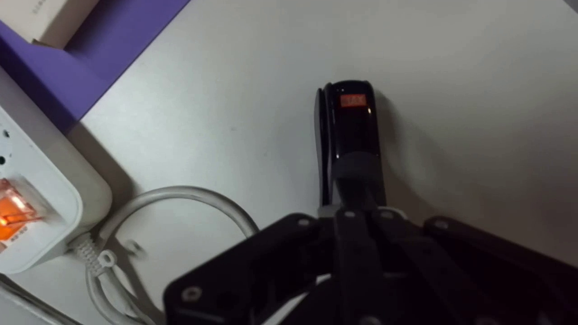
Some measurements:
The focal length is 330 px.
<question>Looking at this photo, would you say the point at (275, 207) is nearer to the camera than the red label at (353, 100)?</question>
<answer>no</answer>
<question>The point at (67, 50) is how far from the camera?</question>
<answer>The point at (67, 50) sits about 235 mm away.</answer>
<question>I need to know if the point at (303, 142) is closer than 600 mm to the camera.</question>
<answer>yes</answer>
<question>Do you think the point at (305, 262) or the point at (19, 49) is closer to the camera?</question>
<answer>The point at (305, 262).</answer>
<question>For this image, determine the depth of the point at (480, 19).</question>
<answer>That's 238 mm.</answer>
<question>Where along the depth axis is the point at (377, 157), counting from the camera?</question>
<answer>192 mm, roughly.</answer>
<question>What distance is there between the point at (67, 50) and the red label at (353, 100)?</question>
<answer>Close to 204 mm.</answer>
